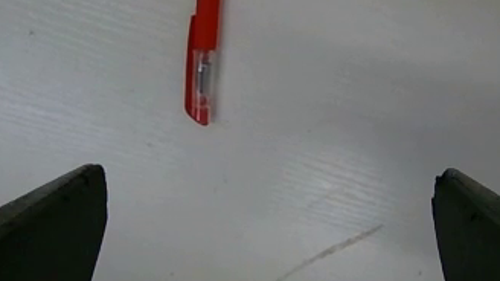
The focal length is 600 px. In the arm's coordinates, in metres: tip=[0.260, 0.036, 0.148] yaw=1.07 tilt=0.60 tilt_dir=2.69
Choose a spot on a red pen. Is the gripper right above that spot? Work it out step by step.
Red pen: at (205, 23)
Spot straight below the gripper: (291, 67)
Offset right in the picture ≈ -0.038 m
Offset up in the picture ≈ 0.021 m
Picture right, in the arm's axes = (cos(yaw), sin(yaw)) = (cos(1.07), sin(1.07)) = (0.480, 0.877)
Picture up, in the arm's axes = (-sin(yaw), cos(yaw)) = (-0.877, 0.480)
Move = offset right × picture right + offset up × picture up = -0.038 × (0.480, 0.877) + 0.021 × (-0.877, 0.480) = (-0.037, -0.023) m
New position = tip + move = (0.260, 0.036) + (-0.037, -0.023) = (0.223, 0.013) m
Length of the move = √((-0.037)² + (-0.023)²) = 0.044 m
Lined up (within 0.02 m)? 0.044 ≥ 0.02, so no
